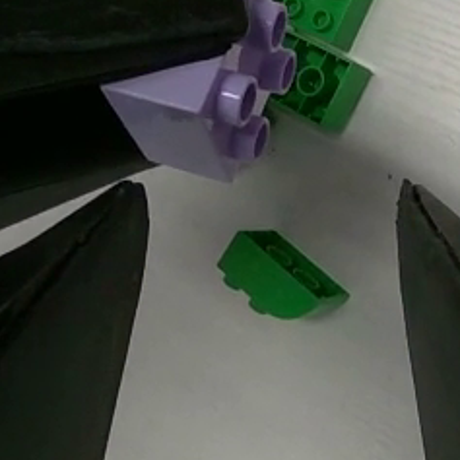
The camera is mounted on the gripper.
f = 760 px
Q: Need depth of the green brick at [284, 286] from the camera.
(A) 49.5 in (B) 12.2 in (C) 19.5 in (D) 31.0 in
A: B
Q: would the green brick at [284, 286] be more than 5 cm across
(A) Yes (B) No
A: B
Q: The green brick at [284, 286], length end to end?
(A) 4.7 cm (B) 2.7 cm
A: A
